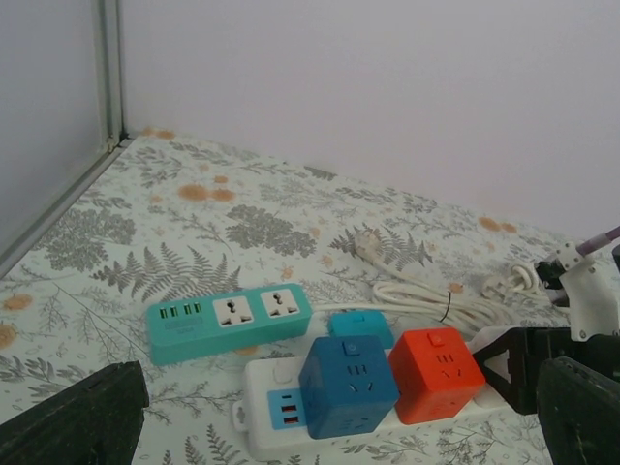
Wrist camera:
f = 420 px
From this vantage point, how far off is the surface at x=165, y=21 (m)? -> 0.600 m
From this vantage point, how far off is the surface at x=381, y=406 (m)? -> 0.316 m
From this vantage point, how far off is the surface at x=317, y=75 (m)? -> 0.623 m
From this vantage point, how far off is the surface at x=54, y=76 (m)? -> 0.526 m
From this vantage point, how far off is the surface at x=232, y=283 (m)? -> 0.485 m
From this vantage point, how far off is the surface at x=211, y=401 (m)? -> 0.373 m
